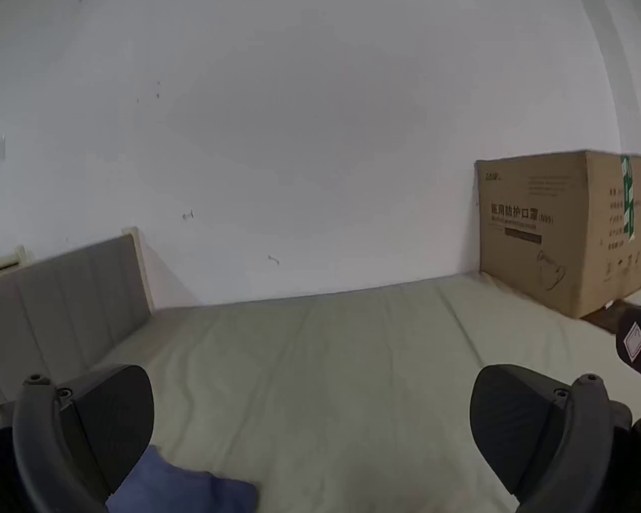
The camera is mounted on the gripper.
(1) Report the depth value at the spot at [433, 237]. In inches, please. Roughly is fine.
Solution: 46
(2) Report the depth value at the spot at [261, 195]. In inches, please. Roughly is fine.
Solution: 43
(3) Report the depth value at the spot at [347, 246]. In inches, please. Roughly is fine.
Solution: 45
(4) Report the depth value at the spot at [195, 152]. In inches, please. Roughly is fine.
Solution: 40
(5) Report the depth value at the spot at [174, 172]. In inches, please. Roughly is fine.
Solution: 41
(6) Report the depth value at the spot at [324, 64]. In inches, please. Roughly is fine.
Solution: 38
(7) camera to the spot at [231, 109] distance pls
In inches, please. Roughly is fine.
Solution: 39
